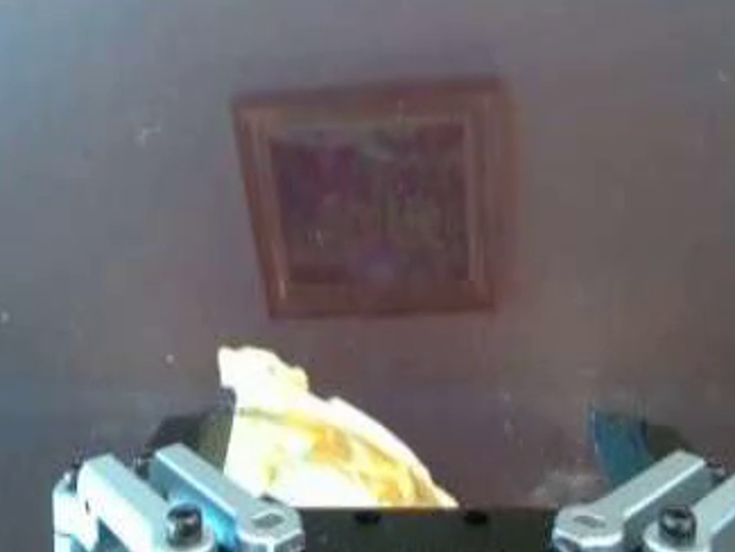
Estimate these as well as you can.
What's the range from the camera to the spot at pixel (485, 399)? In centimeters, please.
roughly 25.9 centimeters
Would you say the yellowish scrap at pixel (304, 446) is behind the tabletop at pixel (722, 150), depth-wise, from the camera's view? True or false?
false
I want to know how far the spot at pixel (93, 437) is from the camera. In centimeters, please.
roughly 26.6 centimeters
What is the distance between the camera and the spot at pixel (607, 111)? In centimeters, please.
roughly 36.0 centimeters
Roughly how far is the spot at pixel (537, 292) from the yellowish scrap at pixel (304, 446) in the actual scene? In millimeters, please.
roughly 106 millimeters
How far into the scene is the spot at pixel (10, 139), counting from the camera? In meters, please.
roughly 0.408 meters
